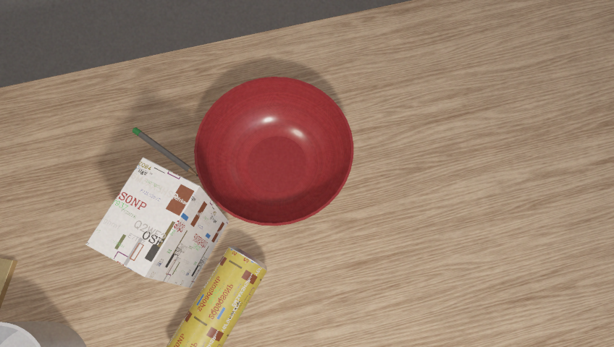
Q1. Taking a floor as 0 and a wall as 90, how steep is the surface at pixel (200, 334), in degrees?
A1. 6 degrees.

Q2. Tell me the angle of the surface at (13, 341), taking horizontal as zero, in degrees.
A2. 0 degrees.

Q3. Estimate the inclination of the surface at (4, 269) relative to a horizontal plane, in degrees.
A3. 1 degree.

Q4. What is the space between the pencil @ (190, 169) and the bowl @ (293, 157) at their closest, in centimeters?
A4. 3.2 cm.

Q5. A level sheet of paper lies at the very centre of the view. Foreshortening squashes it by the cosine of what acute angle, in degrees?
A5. 18 degrees.

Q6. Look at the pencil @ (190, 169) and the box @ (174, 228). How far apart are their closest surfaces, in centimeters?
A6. 3.3 cm.

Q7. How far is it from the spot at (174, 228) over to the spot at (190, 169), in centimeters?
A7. 19.1 cm.

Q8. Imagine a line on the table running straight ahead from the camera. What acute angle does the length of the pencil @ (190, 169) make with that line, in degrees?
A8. 55 degrees.

